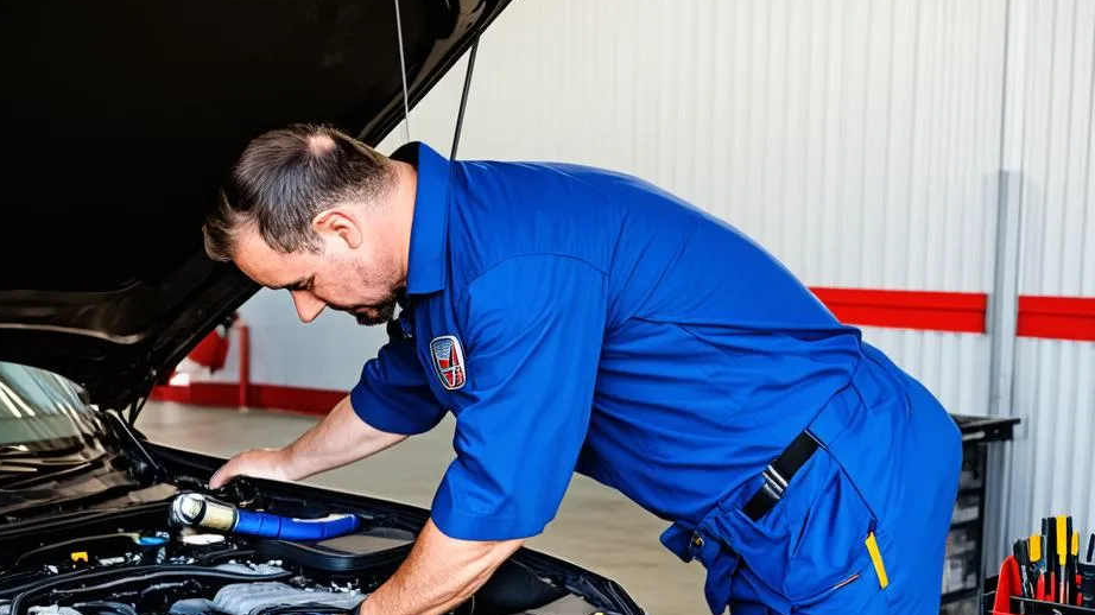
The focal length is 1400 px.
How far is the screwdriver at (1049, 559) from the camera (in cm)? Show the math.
Opposite edges: (1048, 518), (1052, 600)
Actual size across the view ≈ 16.8 cm
Apparent size = √((1052 − 1048)² + (600 − 518)²) = 82 px
Distance from the camera = focal length × actual size ÷ apparent size = 1400 × 16.8 ÷ 82 = 286.8 cm
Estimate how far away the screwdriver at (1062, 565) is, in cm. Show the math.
Opposite edges: (1061, 515), (1061, 602)
Actual size across the view ≈ 17.7 cm
Apparent size = 602 − 515 = 87 px
Distance from the camera = focal length × actual size ÷ apparent size = 1400 × 17.7 ÷ 87 = 284.8 cm
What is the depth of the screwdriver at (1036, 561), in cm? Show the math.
Opposite edges: (1034, 533), (1040, 597)
Actual size across the view ≈ 13.4 cm
Apparent size = √((1040 − 1034)² + (597 − 533)²) = 64 px
Distance from the camera = focal length × actual size ÷ apparent size = 1400 × 13.4 ÷ 64 = 293.1 cm
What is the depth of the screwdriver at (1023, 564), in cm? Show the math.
Opposite edges: (1020, 539), (1030, 597)
Actual size across the view ≈ 12.0 cm
Apparent size = √((1030 − 1020)² + (597 − 539)²) = 59 px
Distance from the camera = focal length × actual size ÷ apparent size = 1400 × 12.0 ÷ 59 = 284.7 cm
